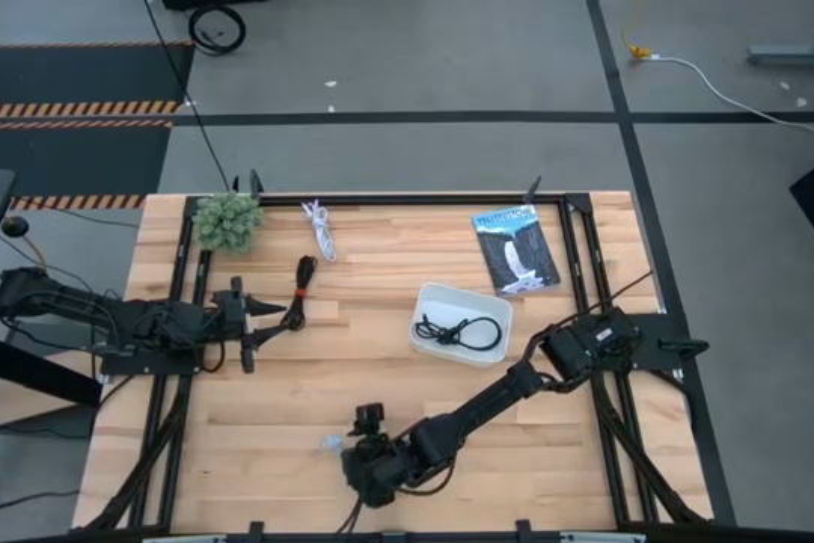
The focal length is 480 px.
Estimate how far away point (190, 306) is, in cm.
80.0
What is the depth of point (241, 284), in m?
0.91
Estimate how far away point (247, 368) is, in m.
0.85
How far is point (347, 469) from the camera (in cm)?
81.2
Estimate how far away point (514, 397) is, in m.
0.69
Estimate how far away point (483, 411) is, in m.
0.71
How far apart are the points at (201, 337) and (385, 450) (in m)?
0.38
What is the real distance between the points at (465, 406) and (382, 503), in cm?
27.6
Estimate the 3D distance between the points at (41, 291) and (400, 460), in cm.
66.6
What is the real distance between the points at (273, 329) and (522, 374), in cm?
46.5
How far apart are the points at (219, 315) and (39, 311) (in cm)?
33.3
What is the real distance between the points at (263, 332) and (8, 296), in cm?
44.4
